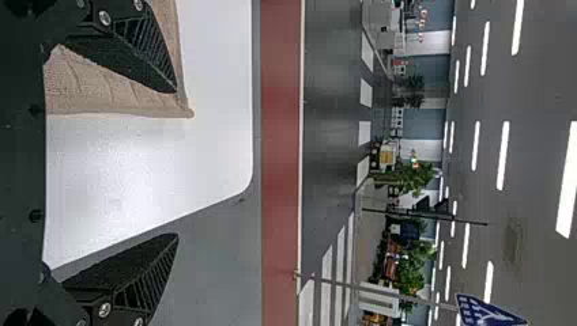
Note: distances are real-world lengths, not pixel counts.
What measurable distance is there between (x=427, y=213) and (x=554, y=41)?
349.6cm

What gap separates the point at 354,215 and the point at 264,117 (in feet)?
15.43

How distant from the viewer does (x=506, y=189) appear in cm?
517.5

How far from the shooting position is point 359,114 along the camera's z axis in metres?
6.51

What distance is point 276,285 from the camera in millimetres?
2735

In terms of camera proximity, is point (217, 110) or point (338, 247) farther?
point (338, 247)

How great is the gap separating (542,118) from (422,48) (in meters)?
10.70

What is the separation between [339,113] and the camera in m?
4.73

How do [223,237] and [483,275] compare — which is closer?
[223,237]

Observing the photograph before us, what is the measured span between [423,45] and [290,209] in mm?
13244

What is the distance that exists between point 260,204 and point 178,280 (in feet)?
3.06

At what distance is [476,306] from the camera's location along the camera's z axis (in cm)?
252.2

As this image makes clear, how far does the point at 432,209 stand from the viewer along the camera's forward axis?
19.827 feet

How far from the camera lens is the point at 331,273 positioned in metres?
4.67

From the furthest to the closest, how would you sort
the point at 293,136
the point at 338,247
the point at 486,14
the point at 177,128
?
1. the point at 486,14
2. the point at 338,247
3. the point at 293,136
4. the point at 177,128

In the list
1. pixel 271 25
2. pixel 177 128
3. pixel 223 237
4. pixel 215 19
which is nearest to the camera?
pixel 177 128

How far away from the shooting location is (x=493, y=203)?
589.2 cm

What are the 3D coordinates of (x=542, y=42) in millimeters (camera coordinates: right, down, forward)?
(3539, -1693, 4160)

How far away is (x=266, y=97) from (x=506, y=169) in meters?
5.03

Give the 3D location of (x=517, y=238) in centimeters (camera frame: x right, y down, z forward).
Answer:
(345.8, 118.1, 450.0)

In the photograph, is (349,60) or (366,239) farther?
(366,239)

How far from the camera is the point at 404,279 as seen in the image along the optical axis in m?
10.07

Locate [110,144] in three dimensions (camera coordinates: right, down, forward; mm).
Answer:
(-163, -15, 263)
